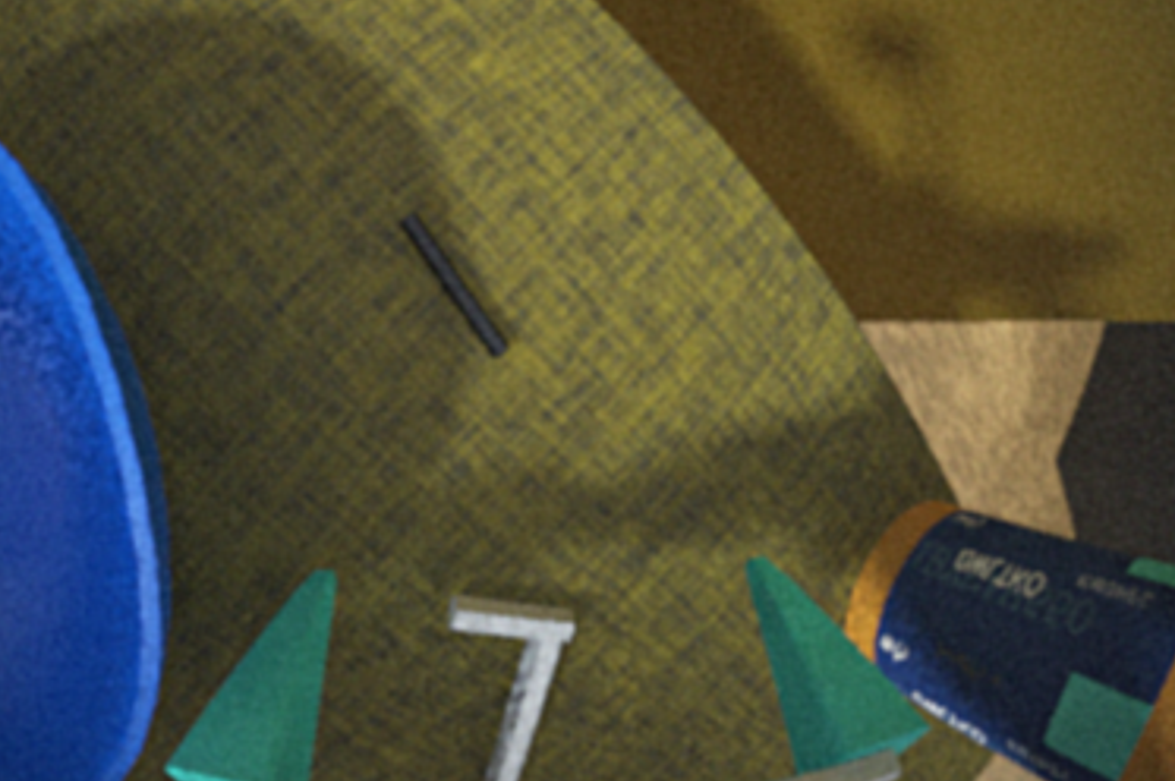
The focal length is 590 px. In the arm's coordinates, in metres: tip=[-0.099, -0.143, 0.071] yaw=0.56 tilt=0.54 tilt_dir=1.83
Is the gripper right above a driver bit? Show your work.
Driver bit: pixel (455, 285)
Going straight down, the gripper lands at: (523, 543)
Offset right in the picture ≈ -0.017 m
Offset up in the picture ≈ 0.064 m
Picture right, in the arm's axes = (cos(yaw), sin(yaw)) = (cos(0.56), sin(0.56)) = (0.847, 0.531)
Picture up, in the arm's axes = (-sin(yaw), cos(yaw)) = (-0.531, 0.847)
Move = offset right × picture right + offset up × picture up = -0.017 × (0.847, 0.531) + 0.064 × (-0.531, 0.847) = (-0.048, 0.045) m
New position = tip + move = (-0.099, -0.143) + (-0.048, 0.045) = (-0.147, -0.098) m
Distance to move = √((-0.048)² + 0.045²) = 0.066 m
Lined up (within 0.02 m)? 0.066 ≥ 0.02, so no
